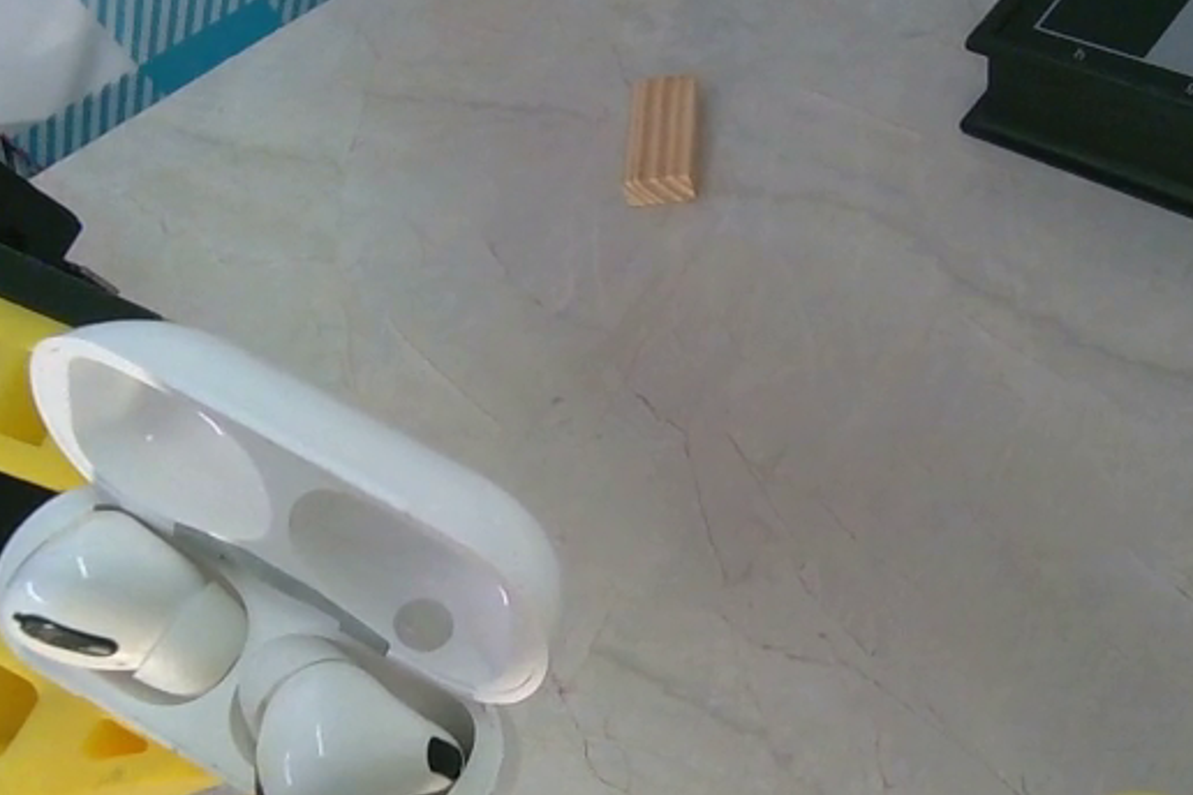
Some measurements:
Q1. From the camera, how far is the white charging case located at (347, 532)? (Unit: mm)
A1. 87

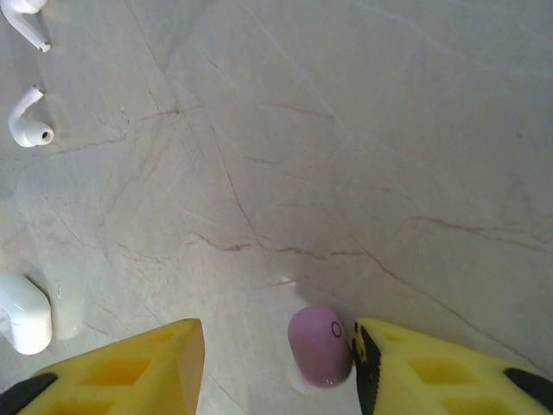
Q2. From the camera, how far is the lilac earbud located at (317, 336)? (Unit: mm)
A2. 89

